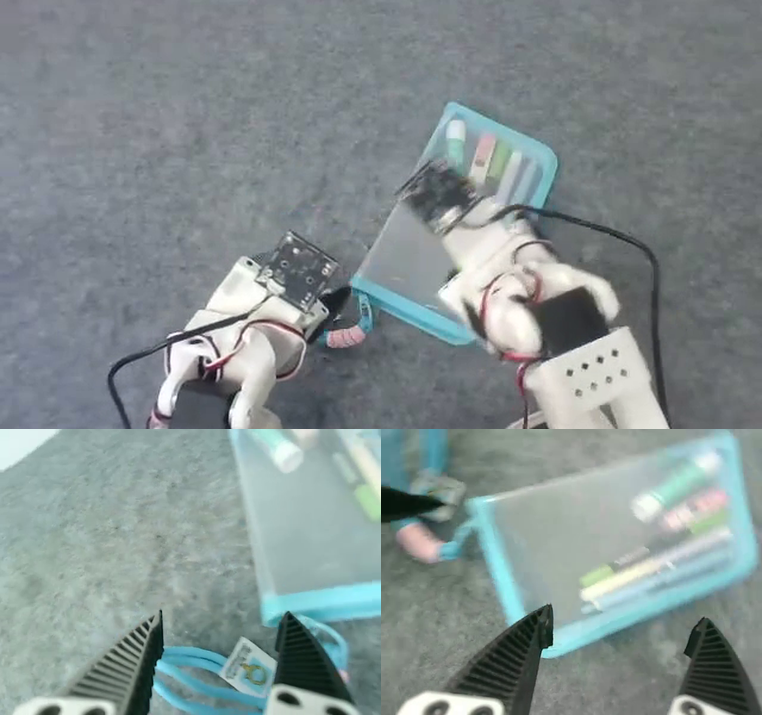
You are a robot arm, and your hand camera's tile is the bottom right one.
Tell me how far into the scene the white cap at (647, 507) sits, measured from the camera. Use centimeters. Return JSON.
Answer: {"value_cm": 22.8}
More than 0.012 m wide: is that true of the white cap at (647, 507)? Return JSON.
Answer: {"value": true}
